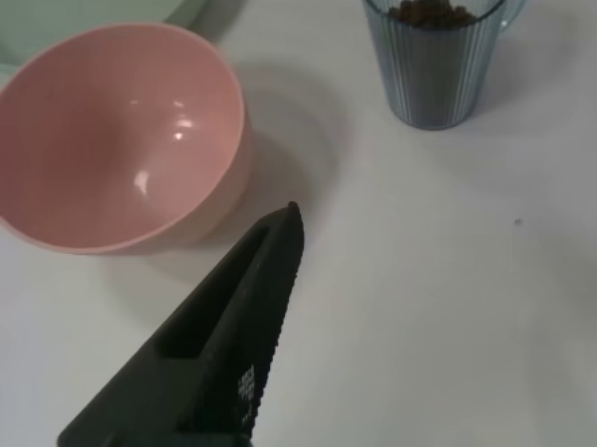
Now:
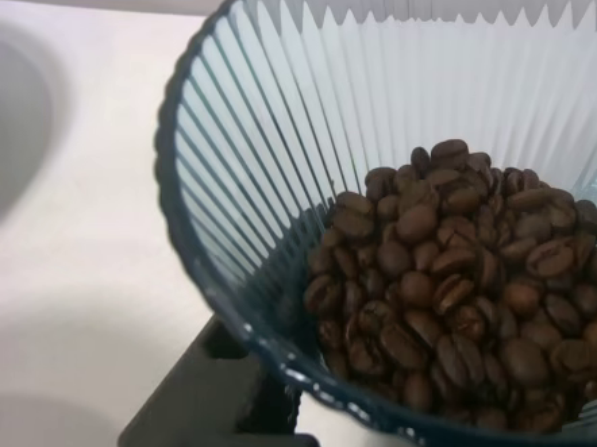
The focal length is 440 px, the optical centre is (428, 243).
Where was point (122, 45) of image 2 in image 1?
out of view
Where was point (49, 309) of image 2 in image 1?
[259, 63]
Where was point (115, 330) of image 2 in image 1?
[288, 74]
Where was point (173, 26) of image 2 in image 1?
out of view
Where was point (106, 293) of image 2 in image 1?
[282, 58]
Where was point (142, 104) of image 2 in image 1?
out of view
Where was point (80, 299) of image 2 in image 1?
[271, 60]
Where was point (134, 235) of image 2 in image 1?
[291, 34]
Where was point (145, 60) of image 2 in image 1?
out of view
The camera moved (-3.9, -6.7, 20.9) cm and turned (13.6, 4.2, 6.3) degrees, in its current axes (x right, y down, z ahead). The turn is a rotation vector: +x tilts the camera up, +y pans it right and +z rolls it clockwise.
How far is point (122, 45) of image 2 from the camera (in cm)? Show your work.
Same point in image 1: out of view, so can't triangulate
Depth by eye: about 23.1 cm
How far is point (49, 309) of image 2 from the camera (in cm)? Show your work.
Same point in image 1: (259, 63)
Lens distortion: too large to triangulate
Depth by eye: about 15.3 cm
